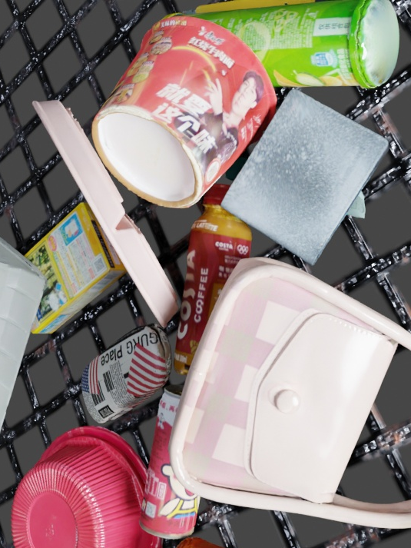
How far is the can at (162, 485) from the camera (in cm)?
66.4
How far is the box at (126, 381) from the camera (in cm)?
69.9
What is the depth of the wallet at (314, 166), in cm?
59.6
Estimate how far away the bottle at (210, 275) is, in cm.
64.6
